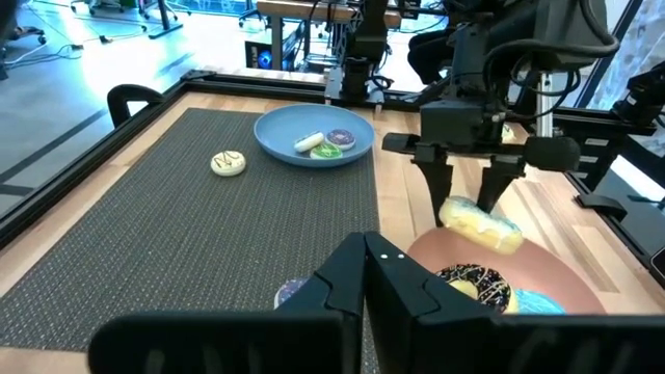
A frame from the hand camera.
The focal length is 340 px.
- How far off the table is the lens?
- about 28.4 centimetres
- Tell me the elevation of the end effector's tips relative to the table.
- about 20.5 centimetres
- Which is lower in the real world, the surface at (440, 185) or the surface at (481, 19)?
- the surface at (440, 185)
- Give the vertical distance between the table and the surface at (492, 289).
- about 6.1 centimetres
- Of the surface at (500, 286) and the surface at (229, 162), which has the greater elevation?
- the surface at (500, 286)
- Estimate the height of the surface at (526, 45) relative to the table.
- about 23.2 centimetres
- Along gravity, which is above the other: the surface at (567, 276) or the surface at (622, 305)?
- the surface at (567, 276)
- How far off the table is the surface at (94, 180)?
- about 0.0 centimetres
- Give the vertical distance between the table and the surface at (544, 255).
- about 2.5 centimetres
